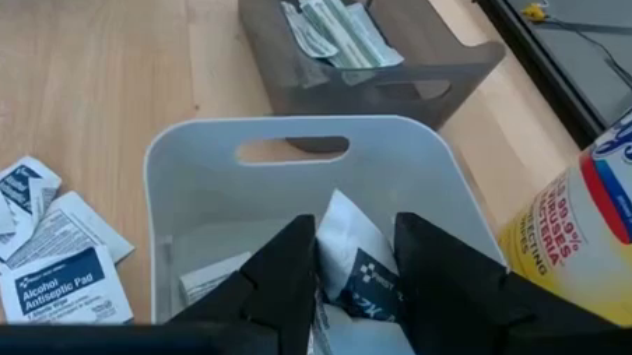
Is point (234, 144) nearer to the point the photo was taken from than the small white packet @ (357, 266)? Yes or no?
no
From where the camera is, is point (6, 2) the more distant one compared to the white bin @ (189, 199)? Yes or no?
yes
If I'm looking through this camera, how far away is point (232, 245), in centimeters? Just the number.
25.0
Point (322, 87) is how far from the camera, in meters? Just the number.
0.248
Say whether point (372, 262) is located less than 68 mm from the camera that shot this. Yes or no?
no
